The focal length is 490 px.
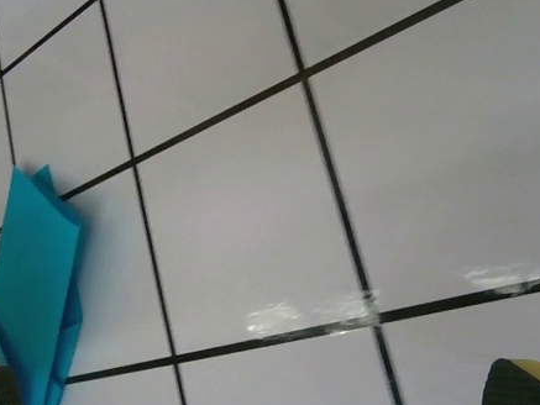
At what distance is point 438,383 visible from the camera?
6.67 inches

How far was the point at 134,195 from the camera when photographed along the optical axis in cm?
24.5

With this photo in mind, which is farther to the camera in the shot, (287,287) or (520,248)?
(287,287)

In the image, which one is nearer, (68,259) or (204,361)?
(204,361)

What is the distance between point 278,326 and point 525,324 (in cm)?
8.9

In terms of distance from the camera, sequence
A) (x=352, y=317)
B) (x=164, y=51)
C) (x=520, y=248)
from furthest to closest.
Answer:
(x=164, y=51) → (x=352, y=317) → (x=520, y=248)

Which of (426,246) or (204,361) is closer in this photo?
(426,246)

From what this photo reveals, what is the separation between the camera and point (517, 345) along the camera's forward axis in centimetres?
15.9

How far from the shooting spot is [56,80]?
0.281 metres

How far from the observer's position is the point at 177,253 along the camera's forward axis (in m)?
0.229

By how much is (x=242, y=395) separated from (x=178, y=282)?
59 millimetres

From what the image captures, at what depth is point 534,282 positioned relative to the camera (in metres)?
0.158

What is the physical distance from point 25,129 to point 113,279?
4.72 inches

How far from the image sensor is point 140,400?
236 millimetres

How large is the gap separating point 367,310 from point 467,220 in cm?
4.8

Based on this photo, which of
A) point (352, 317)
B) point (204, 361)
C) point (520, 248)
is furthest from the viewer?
point (204, 361)

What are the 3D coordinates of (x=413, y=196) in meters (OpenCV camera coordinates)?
(0.051, -0.002, 0.177)

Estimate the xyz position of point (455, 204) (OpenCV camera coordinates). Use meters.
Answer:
(0.063, 0.001, 0.170)

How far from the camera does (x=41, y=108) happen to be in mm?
288

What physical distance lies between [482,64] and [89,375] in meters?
0.236

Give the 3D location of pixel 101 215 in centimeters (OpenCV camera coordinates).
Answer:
(-9.0, 0.7, 25.6)

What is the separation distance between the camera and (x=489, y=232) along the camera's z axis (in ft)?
0.540

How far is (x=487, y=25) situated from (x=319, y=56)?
0.061m
